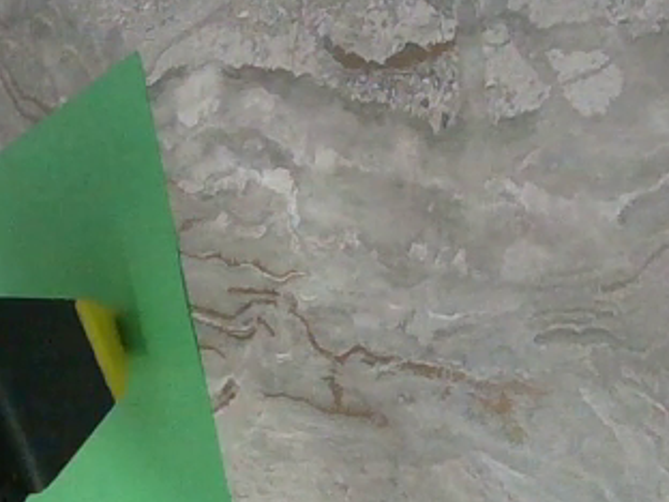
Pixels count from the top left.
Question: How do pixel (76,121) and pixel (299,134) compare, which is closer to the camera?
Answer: Pixel (299,134).

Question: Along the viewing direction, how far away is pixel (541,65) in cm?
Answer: 17.0 centimeters.

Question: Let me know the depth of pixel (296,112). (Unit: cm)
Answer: 22.1 centimeters.

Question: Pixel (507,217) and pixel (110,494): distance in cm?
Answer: 20.7 centimeters.

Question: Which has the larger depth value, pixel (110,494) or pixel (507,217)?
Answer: Pixel (110,494).

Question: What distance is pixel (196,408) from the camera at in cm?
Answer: 26.7 centimeters.

